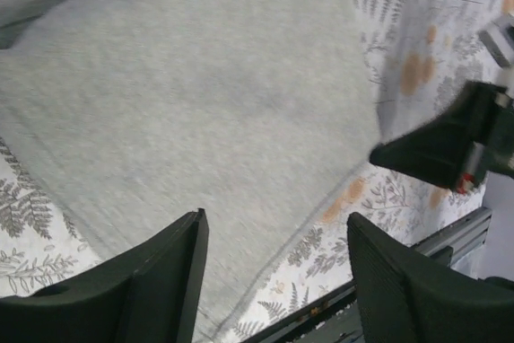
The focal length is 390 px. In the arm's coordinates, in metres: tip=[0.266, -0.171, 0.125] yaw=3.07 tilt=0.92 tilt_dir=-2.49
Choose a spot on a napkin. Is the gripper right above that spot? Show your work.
Napkin: at (168, 83)
Where the gripper would land: (139, 155)
Error right in the image ≈ 0.021 m
Error up in the image ≈ 0.041 m
Image right, in the arm's axes = (cos(yaw), sin(yaw)) = (cos(3.07), sin(3.07)) = (-0.997, 0.072)
Image up, in the arm's axes = (-sin(yaw), cos(yaw)) = (-0.072, -0.997)
Move = error right × image right + error up × image up = 0.021 × (-0.997, 0.072) + 0.041 × (-0.072, -0.997) = (-0.024, -0.039) m
Goal = tip + move = (0.266, -0.171) + (-0.024, -0.039) = (0.242, -0.210) m
Distance to move = √((-0.024)² + (-0.039)²) = 0.046 m
Lined up (within 0.02 m)? 0.046 ≥ 0.02, so no
